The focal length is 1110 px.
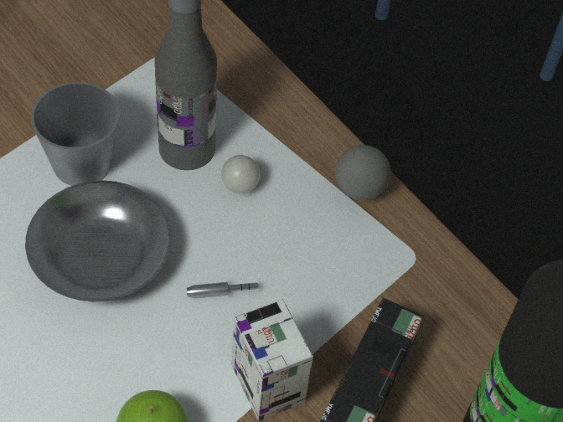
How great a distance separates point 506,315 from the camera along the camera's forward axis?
109.1 cm

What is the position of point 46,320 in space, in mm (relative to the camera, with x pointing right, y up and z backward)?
(-223, -104, -1056)

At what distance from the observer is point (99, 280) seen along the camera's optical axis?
1.079m

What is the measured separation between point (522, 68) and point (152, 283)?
1501 mm

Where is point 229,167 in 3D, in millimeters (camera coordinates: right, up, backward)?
(-52, 44, -1128)

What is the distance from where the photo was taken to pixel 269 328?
95.9 cm

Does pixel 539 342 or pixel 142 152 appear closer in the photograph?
pixel 539 342

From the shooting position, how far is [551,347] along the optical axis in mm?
805

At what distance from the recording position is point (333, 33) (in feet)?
7.924

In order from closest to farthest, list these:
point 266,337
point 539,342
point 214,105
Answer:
point 539,342
point 266,337
point 214,105

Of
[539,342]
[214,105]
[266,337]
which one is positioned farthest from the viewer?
[214,105]

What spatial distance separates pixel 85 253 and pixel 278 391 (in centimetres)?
25.4

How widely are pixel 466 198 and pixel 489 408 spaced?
128.3 cm

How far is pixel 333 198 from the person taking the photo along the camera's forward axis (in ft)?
3.799

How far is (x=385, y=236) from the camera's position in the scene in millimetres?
1134

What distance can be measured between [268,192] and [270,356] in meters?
0.257

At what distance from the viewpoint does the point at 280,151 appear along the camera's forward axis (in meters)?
1.189

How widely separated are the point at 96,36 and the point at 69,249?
294 millimetres

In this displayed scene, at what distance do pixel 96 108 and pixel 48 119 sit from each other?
0.165 ft

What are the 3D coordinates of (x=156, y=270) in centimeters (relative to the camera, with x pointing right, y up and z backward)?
(-11.9, -5.6, -106.2)

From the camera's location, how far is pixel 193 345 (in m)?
1.050

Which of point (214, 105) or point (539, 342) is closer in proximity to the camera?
point (539, 342)
